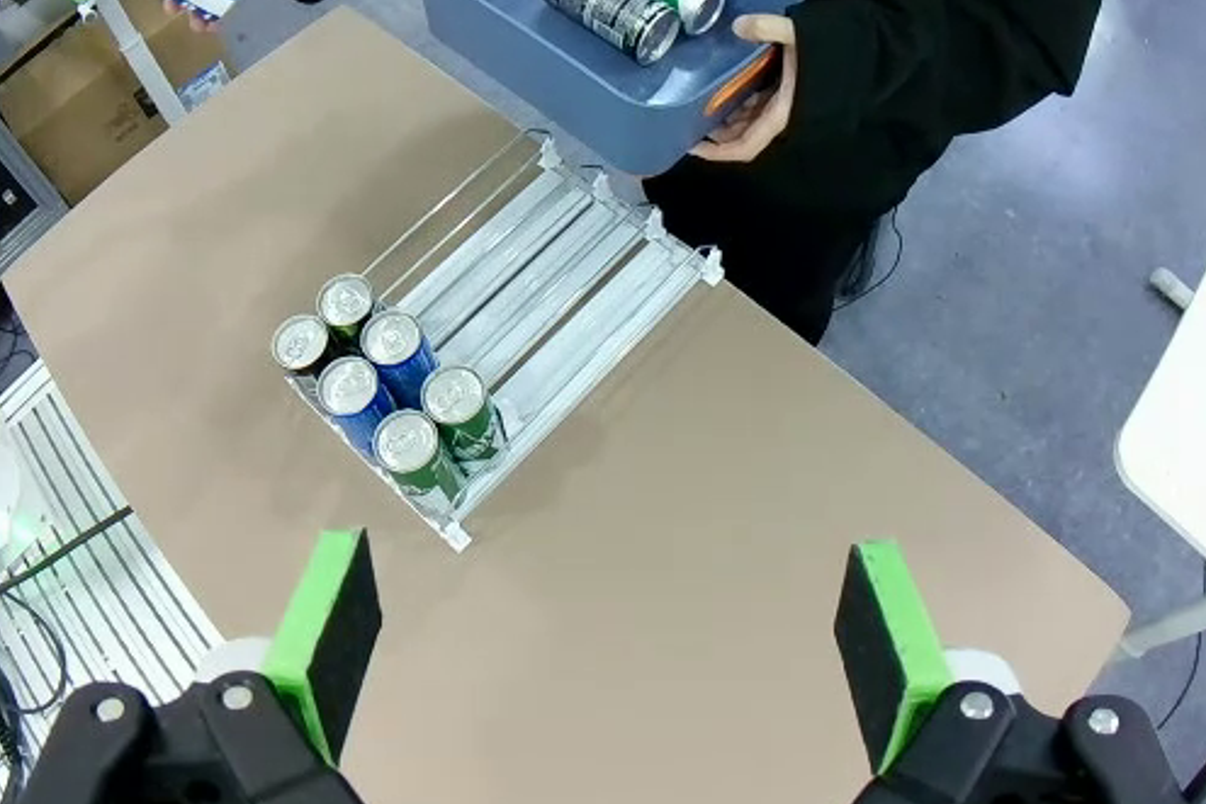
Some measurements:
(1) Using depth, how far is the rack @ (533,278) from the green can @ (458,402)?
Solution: 239mm
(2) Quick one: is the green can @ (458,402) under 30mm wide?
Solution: no
